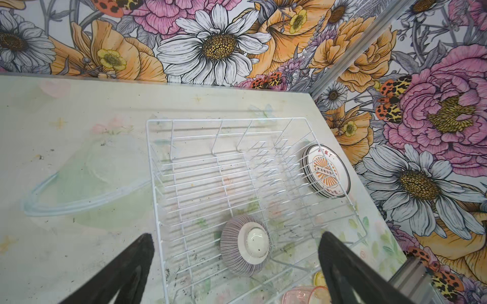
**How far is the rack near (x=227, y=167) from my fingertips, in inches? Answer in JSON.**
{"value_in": 15.1}

